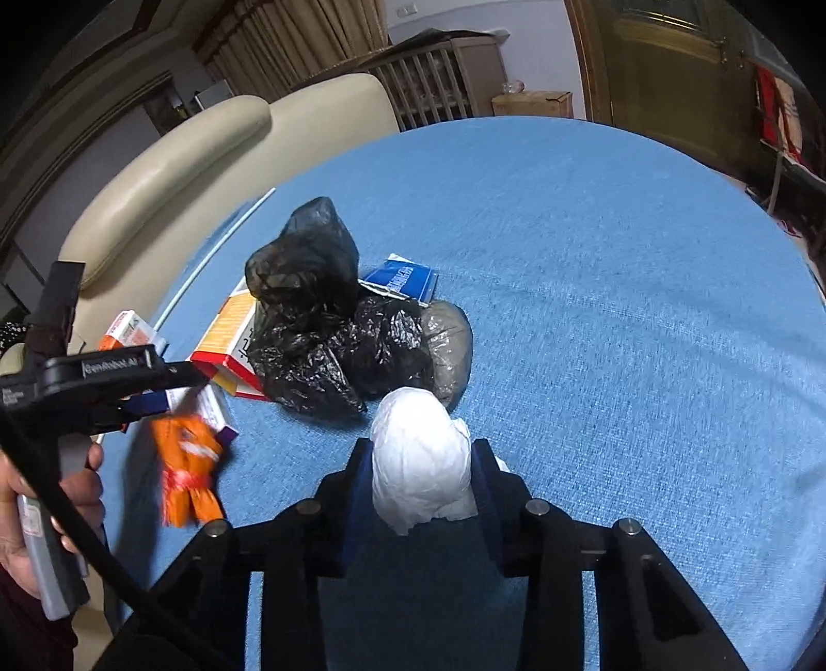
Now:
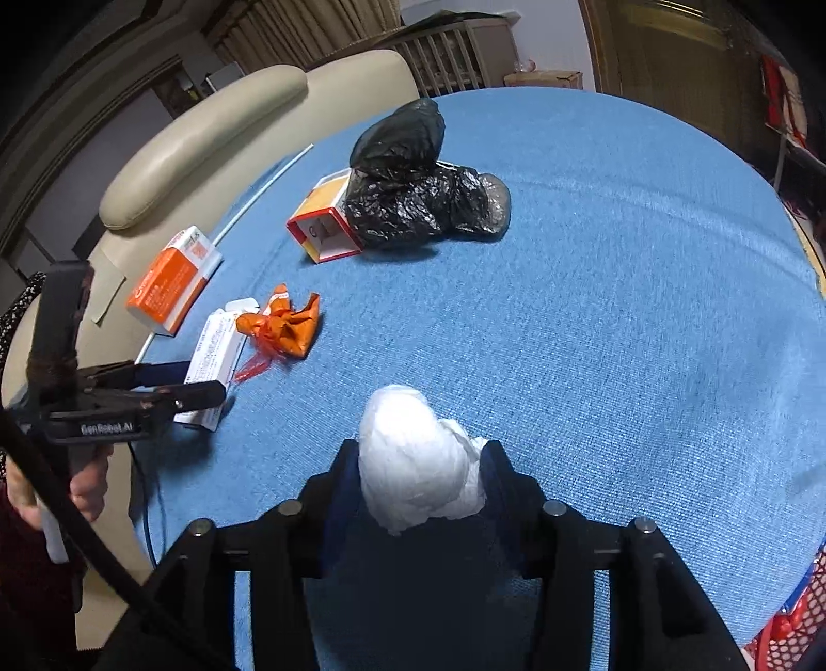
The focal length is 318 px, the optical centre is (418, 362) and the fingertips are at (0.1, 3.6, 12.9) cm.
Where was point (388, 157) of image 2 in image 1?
[290, 290]
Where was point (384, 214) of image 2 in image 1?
[290, 379]
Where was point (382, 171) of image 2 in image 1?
[286, 309]
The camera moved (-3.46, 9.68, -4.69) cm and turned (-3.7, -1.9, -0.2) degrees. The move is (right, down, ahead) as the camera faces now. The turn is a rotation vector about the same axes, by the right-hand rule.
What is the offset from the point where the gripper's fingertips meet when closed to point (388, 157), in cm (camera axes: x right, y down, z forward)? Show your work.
Match in image 1: (290, 290)
Lens distortion: too large to triangulate
Estimated depth: about 18.1 cm
Right of the camera: about -2.0 cm
Down from the camera: about -13.8 cm
From the fingertips = (right, down, depth) - fingertips = (-2.0, -13.8, 18.1) - (0.1, 3.6, 12.9) = (-2.1, -17.4, 5.2) cm
Between the fingers? no
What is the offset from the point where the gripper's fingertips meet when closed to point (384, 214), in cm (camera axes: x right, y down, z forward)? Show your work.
Match in image 1: (290, 379)
Lens distortion: too large to triangulate
Estimated depth: about 19.2 cm
Right of the camera: about -2.2 cm
Down from the camera: about -9.7 cm
From the fingertips = (right, down, depth) - fingertips = (-2.2, -9.7, 19.2) - (0.1, 3.6, 12.9) = (-2.3, -13.3, 6.3) cm
Between the fingers? no
